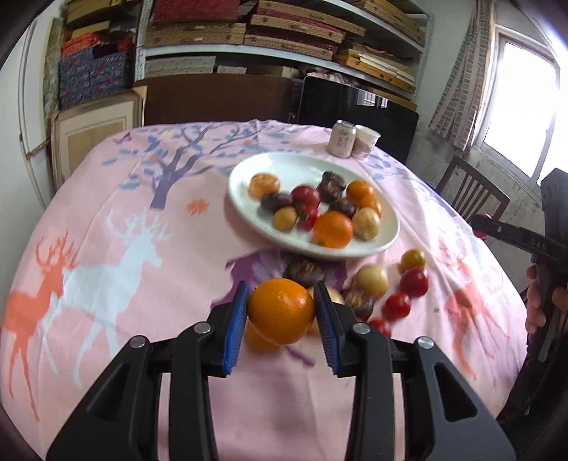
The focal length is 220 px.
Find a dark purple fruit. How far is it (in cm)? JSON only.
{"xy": [275, 200], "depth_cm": 26.5}
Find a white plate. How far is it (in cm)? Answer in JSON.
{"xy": [294, 170], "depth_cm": 39.1}
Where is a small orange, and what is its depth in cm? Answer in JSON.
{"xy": [369, 200], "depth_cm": 30.7}
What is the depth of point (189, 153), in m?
0.404
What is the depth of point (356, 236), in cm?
28.9
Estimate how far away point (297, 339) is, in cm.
10.6
